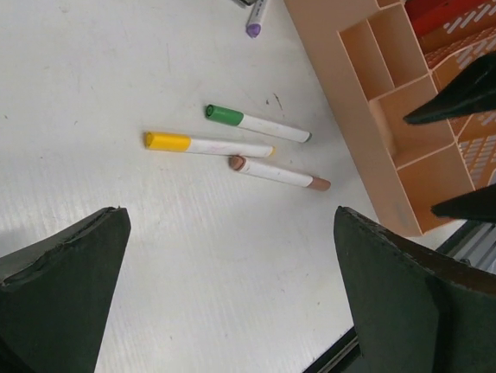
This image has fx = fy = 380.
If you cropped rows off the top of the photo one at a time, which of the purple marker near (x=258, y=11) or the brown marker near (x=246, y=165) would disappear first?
The purple marker.
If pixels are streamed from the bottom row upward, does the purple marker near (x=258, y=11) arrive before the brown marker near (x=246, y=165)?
No.
